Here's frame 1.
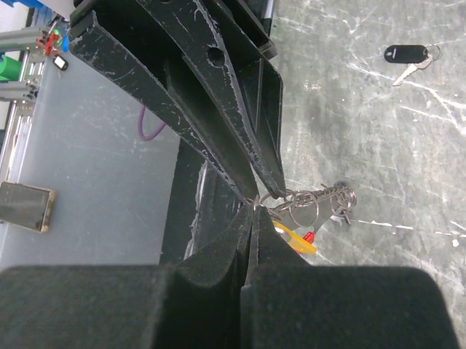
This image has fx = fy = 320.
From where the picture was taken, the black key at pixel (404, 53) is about 14.3in away.
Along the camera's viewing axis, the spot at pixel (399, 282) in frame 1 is 1.2in out.
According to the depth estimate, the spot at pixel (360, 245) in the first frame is 14.0in from the camera.
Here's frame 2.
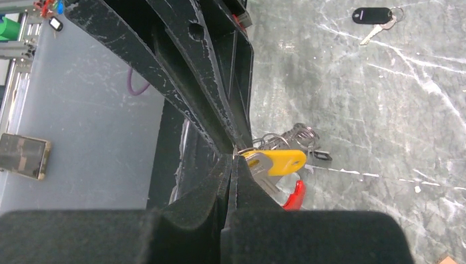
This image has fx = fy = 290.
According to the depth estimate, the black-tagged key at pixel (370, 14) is 14.7in from the camera.
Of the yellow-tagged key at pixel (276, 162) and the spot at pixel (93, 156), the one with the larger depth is the spot at pixel (93, 156).
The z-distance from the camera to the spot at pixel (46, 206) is 22.7in.
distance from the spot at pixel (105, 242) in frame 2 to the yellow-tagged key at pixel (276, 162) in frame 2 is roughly 6.0in
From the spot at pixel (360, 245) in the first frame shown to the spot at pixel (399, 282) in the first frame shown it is 14.1in.
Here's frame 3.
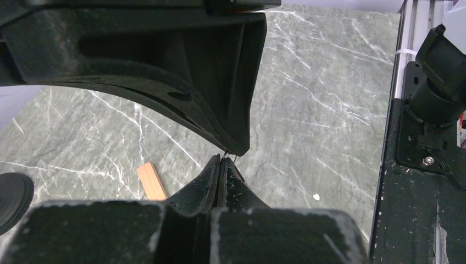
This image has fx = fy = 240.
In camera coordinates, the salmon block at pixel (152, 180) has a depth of 14.4in.
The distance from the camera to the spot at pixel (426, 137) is 13.0in.
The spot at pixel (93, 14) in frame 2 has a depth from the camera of 5.4in.
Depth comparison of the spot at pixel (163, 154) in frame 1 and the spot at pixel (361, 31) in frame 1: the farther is the spot at pixel (163, 154) in frame 1.
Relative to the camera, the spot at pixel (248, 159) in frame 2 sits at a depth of 6.6in.
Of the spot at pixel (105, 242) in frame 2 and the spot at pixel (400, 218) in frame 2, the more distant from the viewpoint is the spot at pixel (400, 218) in frame 2.
